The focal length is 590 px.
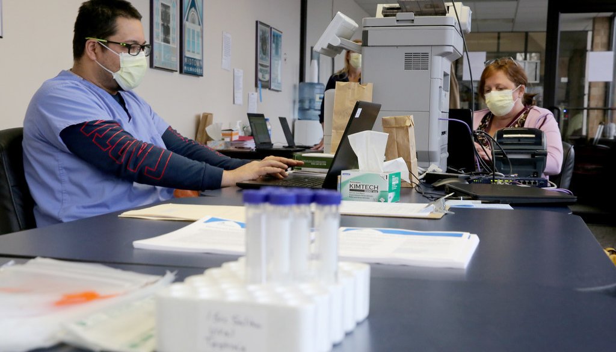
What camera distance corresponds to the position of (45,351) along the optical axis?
476 millimetres

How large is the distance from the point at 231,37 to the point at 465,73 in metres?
4.73

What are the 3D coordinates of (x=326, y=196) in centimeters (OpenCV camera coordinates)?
(2, 2, 52)

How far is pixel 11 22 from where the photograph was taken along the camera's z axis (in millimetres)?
2334

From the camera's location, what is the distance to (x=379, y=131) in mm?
2348

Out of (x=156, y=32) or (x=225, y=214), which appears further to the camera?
(x=156, y=32)

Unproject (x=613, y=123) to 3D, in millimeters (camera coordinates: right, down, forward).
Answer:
(2811, -478, 5406)

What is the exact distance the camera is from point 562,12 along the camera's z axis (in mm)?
5430

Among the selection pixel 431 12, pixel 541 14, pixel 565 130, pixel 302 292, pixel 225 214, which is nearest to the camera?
pixel 302 292

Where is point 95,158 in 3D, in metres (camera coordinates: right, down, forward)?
(-0.60, -0.05, 1.66)

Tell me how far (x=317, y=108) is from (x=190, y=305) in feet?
18.2

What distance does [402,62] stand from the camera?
7.64 ft

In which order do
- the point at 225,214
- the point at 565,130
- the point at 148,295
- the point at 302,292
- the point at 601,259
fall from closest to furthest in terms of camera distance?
the point at 302,292
the point at 148,295
the point at 601,259
the point at 225,214
the point at 565,130

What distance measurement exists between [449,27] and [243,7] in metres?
2.66

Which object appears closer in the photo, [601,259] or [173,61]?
[601,259]

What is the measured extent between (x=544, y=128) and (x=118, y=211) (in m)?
2.28

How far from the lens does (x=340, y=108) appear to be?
7.39 feet

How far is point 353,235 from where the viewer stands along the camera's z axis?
96 centimetres

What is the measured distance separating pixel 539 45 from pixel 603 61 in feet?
12.3

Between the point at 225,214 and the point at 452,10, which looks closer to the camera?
the point at 225,214

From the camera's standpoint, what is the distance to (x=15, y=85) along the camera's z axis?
2.38m

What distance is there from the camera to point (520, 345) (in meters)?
0.52

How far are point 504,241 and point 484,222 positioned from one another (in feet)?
0.63
